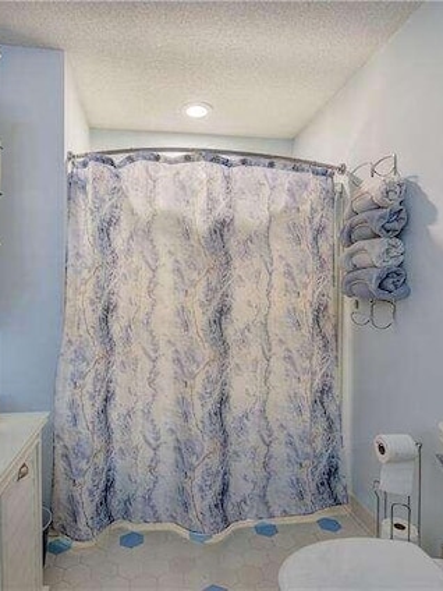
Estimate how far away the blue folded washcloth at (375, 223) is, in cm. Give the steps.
Endpoints: (342, 230), (407, 219)
Real span ≈ 28.1 cm
Apparent span = √((407 - 342)² + (230 - 219)²) = 66 px
Focal length ≈ 380 px
Depth = focal length · real span / apparent span = 380 · 28.1 / 66 = 161.8 cm
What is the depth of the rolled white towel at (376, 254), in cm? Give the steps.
Endpoints: (341, 257), (404, 251)
Real span ≈ 26.8 cm
Apparent span = √((404 - 341)² + (257 - 251)²) = 63 px
Depth = focal length · real span / apparent span = 380 · 26.8 / 63 = 161.7 cm
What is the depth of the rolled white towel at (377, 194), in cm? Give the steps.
Endpoints: (350, 199), (405, 189)
Real span ≈ 23.4 cm
Apparent span = √((405 - 350)² + (199 - 189)²) = 56 px
Depth = focal length · real span / apparent span = 380 · 23.4 / 56 = 158.8 cm
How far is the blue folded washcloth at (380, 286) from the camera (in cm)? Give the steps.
Endpoints: (342, 287), (407, 283)
Real span ≈ 27.9 cm
Apparent span = √((407 - 342)² + (287 - 283)²) = 65 px
Depth = focal length · real span / apparent span = 380 · 27.9 / 65 = 163.1 cm
